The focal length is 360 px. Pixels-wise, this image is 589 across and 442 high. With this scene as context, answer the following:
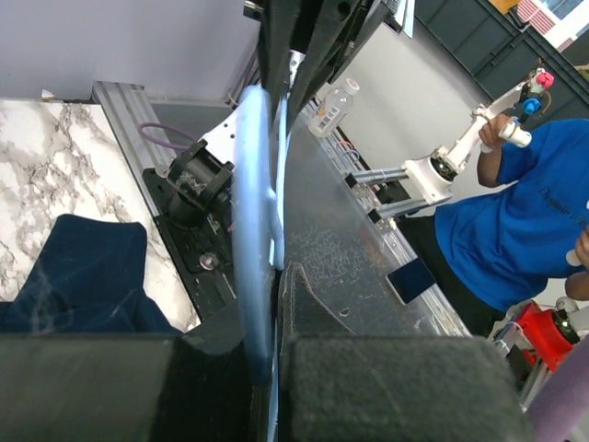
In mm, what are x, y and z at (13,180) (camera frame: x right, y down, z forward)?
(-381, -60, 477)

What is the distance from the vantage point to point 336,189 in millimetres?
882

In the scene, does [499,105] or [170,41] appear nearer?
[170,41]

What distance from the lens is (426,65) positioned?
7.229 feet

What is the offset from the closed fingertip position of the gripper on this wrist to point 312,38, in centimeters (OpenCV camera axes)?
(1.5, -12.3, 5.2)

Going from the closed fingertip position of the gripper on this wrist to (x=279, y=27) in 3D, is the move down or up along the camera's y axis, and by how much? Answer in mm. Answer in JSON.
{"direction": "up", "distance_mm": 128}

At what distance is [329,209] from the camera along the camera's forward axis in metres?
0.822

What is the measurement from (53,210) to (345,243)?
1.749 ft

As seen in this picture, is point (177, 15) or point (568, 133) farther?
point (568, 133)

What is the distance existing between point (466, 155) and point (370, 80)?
164.8 cm

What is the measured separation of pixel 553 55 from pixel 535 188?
107.7 centimetres

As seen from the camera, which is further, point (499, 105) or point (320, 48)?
point (499, 105)

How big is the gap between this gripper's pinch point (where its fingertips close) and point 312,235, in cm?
59.5

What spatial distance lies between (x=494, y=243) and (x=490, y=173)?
0.219 meters

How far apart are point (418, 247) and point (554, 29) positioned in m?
1.380

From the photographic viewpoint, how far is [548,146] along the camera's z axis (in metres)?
1.015

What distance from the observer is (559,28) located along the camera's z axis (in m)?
1.668

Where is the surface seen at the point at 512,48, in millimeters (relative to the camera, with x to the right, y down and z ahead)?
(1059, -877, 1763)

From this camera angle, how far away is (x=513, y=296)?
1.074m

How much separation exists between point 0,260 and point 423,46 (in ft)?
7.782

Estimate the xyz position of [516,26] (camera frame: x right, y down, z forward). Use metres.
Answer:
(1.055, -0.961, 1.718)

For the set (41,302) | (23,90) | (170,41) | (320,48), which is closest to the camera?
(320,48)

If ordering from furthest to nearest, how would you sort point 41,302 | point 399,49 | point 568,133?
1. point 399,49
2. point 568,133
3. point 41,302

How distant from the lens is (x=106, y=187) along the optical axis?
1.796 ft

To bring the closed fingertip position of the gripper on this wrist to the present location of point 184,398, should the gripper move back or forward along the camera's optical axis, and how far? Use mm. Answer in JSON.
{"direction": "back", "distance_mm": 110}

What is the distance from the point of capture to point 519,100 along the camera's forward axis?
3.145 ft

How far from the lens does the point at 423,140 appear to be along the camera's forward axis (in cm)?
234.7
